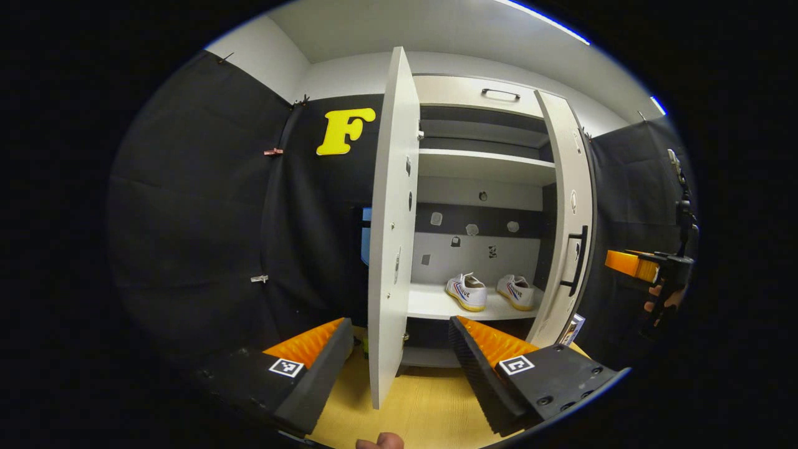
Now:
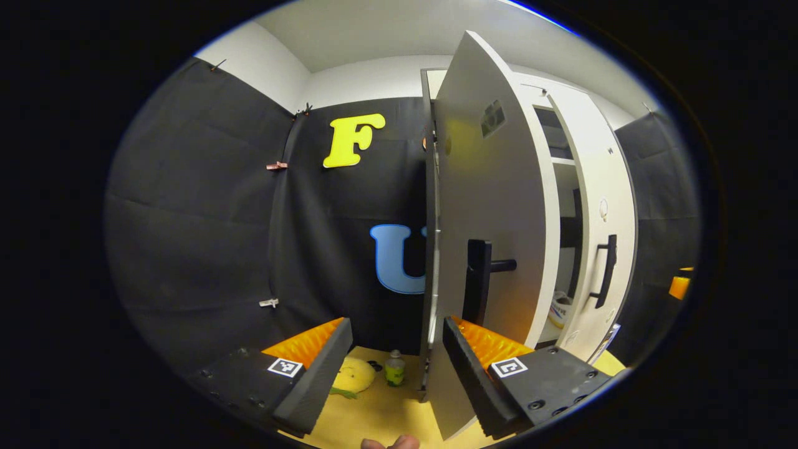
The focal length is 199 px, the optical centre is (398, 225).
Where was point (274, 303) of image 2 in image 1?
[264, 279]
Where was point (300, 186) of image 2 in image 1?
[294, 171]
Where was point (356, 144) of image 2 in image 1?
[348, 135]
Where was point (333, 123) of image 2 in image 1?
[327, 115]
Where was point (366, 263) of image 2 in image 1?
[350, 242]
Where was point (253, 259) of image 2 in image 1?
[248, 237]
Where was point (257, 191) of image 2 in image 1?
[255, 175]
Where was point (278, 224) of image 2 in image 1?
[272, 206]
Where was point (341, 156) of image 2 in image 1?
[333, 145]
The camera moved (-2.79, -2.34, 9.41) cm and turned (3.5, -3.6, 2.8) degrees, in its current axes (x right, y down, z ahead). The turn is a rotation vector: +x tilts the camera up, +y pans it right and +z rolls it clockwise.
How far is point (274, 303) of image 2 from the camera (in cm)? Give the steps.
Match in image 1: (264, 279)
Lens distortion: too large to triangulate
Estimated depth ≈ 73.4 cm
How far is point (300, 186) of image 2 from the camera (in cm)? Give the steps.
Match in image 1: (294, 171)
Lens distortion: too large to triangulate
Estimated depth ≈ 84.6 cm
